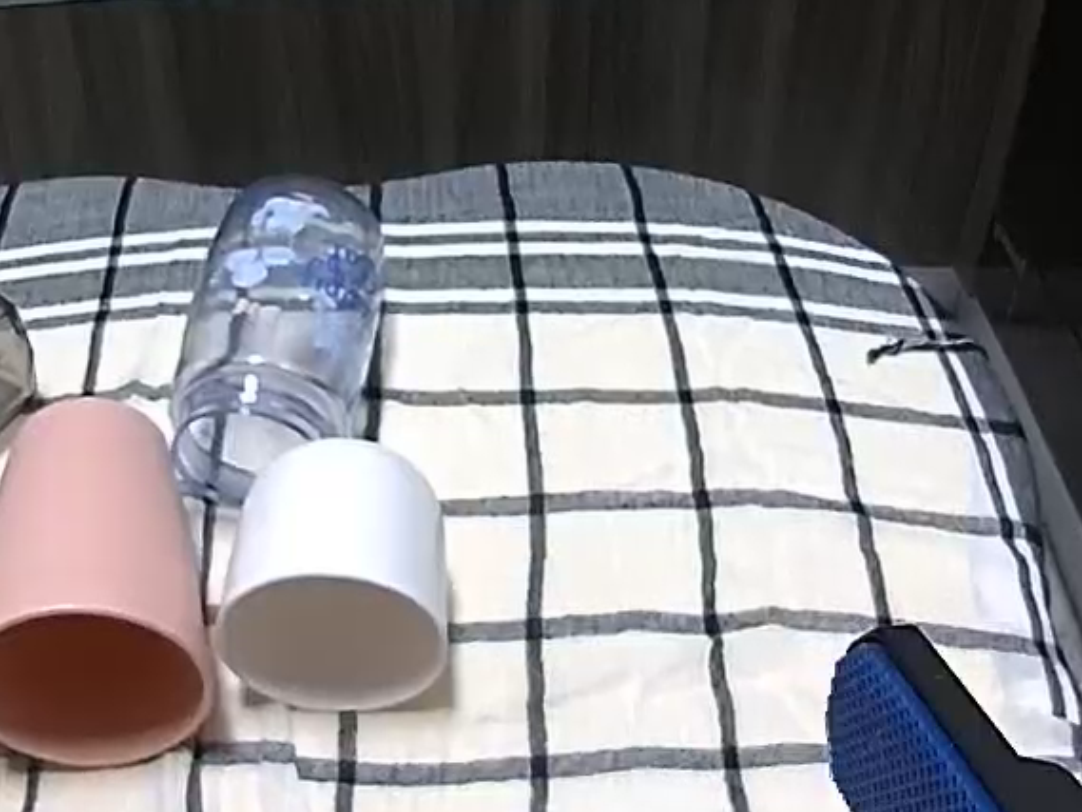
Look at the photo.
[request] Would the white cup seen at [341, 607] go between two walls 14cm apart?
[a] No
[b] Yes
[reply] b
[request] The white cup seen at [341, 607] — depth?
[a] 46.9cm
[b] 32.0cm
[reply] b
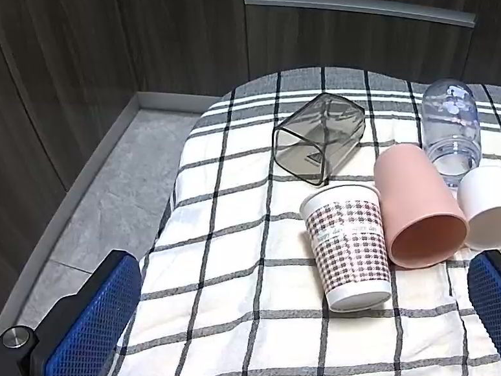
[request] The pink cup seen at [436, 228] — depth?
[a] 19.7cm
[b] 34.7cm
[c] 60.8cm
[reply] b
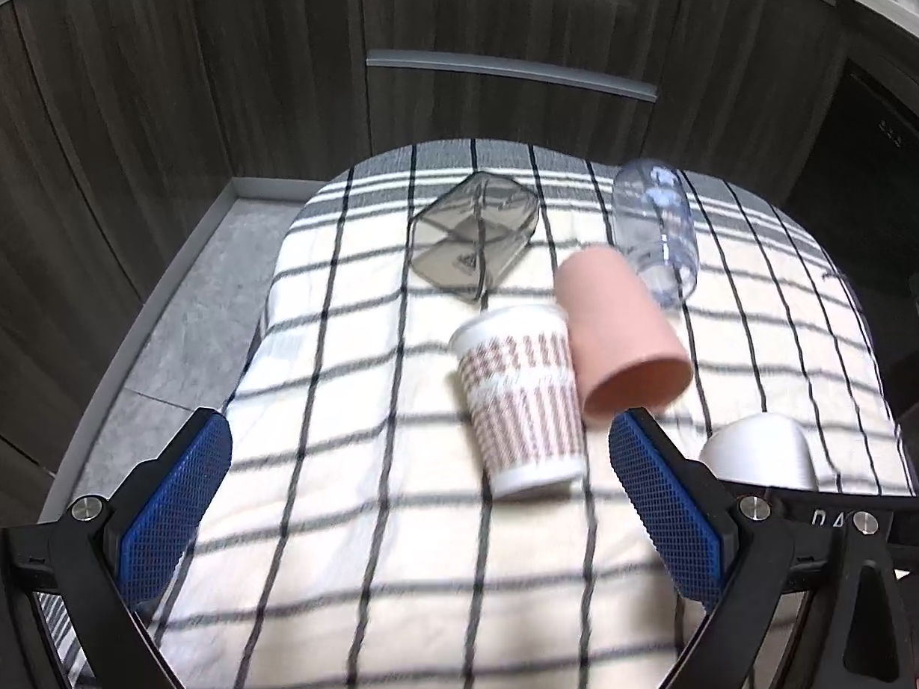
[request] The cloth seen at [352, 592] — depth?
[a] 19.7cm
[b] 10.9cm
[reply] a
